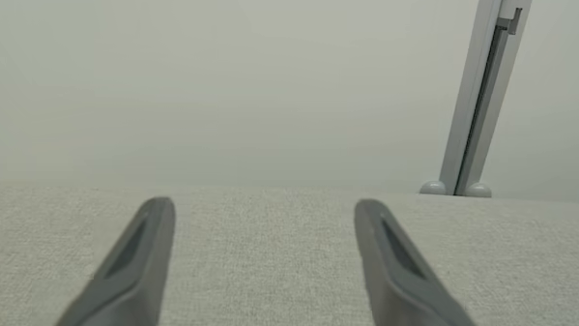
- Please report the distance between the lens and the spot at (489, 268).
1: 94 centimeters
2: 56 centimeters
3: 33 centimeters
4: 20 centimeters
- 3: 33 centimeters
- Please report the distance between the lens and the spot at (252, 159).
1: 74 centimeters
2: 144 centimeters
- 1: 74 centimeters
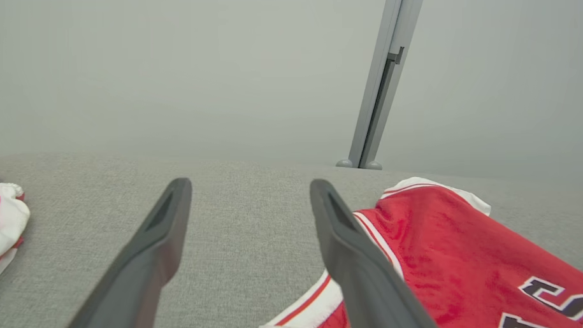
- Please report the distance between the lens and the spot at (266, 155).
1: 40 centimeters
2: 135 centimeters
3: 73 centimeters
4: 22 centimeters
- 3: 73 centimeters
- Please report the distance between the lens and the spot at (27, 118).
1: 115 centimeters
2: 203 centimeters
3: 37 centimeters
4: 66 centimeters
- 4: 66 centimeters
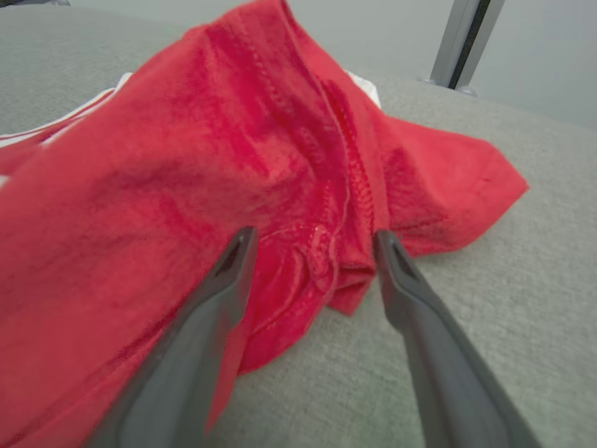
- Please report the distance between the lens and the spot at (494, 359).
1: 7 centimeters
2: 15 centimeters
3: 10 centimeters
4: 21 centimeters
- 3: 10 centimeters
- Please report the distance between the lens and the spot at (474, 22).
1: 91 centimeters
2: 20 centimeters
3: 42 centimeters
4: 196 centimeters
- 3: 42 centimeters
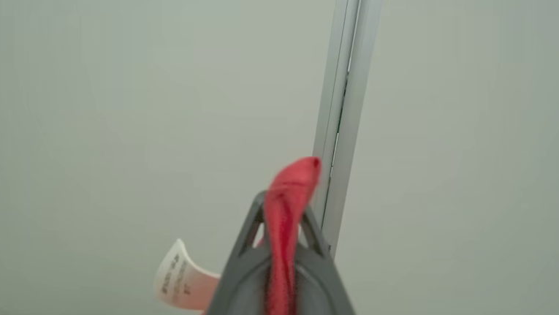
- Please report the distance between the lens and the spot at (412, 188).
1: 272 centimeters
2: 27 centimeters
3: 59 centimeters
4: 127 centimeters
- 3: 59 centimeters
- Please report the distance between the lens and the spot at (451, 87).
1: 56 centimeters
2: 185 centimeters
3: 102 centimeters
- 1: 56 centimeters
